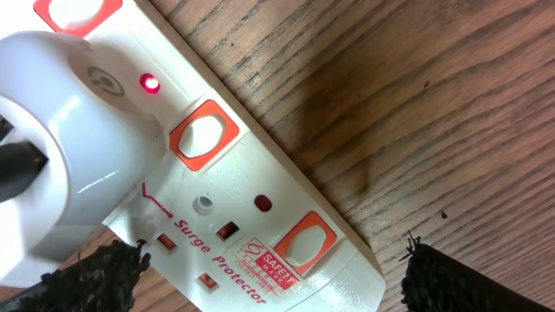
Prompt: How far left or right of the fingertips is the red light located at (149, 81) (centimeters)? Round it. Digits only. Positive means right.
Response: -4

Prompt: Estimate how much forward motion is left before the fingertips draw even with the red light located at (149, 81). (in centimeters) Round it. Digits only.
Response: 2

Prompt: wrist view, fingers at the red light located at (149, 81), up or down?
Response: up

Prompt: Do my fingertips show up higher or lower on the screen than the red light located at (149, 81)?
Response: lower

